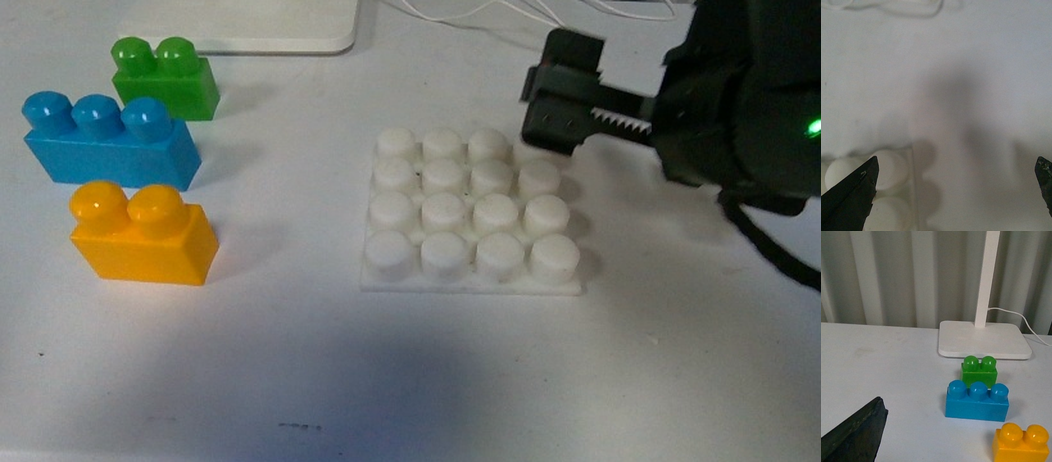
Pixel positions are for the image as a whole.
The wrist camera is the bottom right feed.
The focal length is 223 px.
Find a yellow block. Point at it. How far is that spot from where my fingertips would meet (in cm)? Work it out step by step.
Where the fingertips would meet: at (976, 404), depth ~ 10.2 cm
Yellow block: at (1021, 446), depth ~ 27.0 cm
Ahead = object depth - fingertip depth = 27.0 - 10.2 = 16.8 cm
Right of the fingertips ~ 7.2 cm
Down from the fingertips ~ 8.2 cm
Distance = sqrt(ahead**2 + right**2 + down**2) = sqrt(16.8**2 + 7.2**2 + 8.2**2) = 20.0 cm
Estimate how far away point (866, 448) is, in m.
0.082
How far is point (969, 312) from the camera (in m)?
0.664
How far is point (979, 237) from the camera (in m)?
0.548
